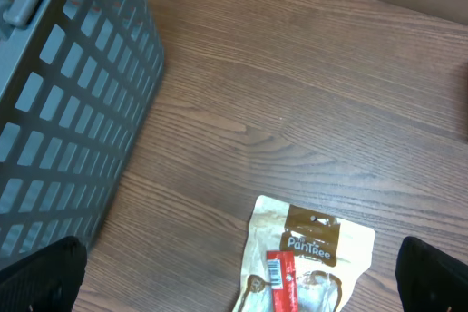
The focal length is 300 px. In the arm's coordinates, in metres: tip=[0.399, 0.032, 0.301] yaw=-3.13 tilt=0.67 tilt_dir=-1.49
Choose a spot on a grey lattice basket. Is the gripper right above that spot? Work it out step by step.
Grey lattice basket: at (40, 140)
Where the gripper would land: (247, 222)
Offset right in the picture ≈ -0.149 m
Offset up in the picture ≈ 0.064 m
Picture right, in the arm's axes = (cos(yaw), sin(yaw)) = (cos(-3.13), sin(-3.13)) = (-1.000, -0.012)
Picture up, in the arm's axes = (-sin(yaw), cos(yaw)) = (0.012, -1.000)
Move = offset right × picture right + offset up × picture up = -0.149 × (-1.000, -0.012) + 0.064 × (0.012, -1.000) = (0.150, -0.062) m
Goal = tip + move = (0.399, 0.032) + (0.150, -0.062) = (0.549, -0.030) m
Distance to move = √(0.150² + (-0.062)²) = 0.162 m
Lined up (within 0.02 m)? 0.162 ≥ 0.02, so no
